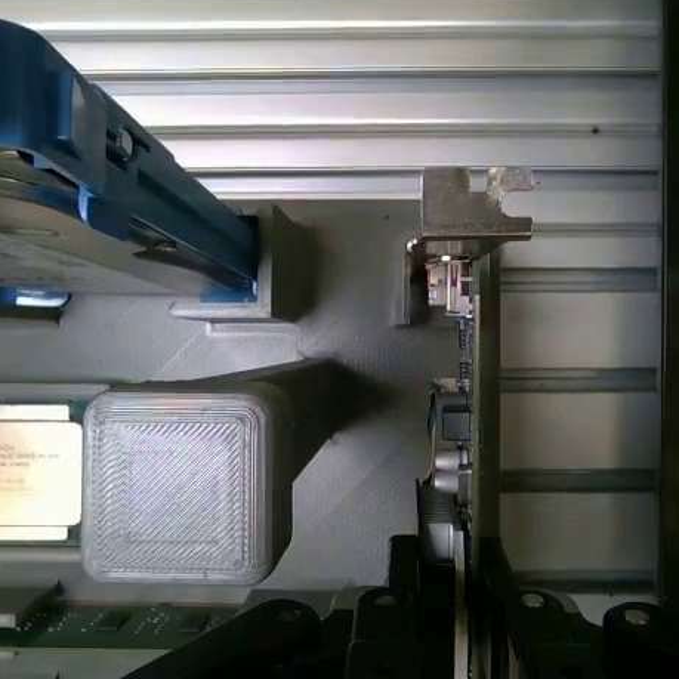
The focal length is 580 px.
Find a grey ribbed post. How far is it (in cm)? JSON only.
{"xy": [182, 480], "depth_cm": 8.2}
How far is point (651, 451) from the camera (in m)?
0.227
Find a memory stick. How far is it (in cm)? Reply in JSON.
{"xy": [77, 619], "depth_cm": 21.0}
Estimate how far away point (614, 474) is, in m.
0.228
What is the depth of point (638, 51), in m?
0.231
